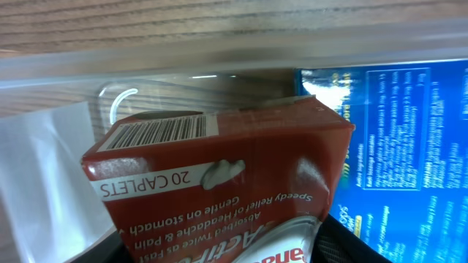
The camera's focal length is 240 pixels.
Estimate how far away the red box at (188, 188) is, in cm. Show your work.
Real size ≈ 6.3 cm
Edges: (103, 198), (340, 172)
Apparent size = √((340 − 103)² + (198 − 172)²) = 238 px
Distance from the camera = focal length × real size ÷ apparent size = 240 × 6.3 ÷ 238 = 6.4 cm
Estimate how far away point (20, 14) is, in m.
0.150
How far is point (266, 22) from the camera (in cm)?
13.0
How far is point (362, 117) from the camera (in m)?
0.103
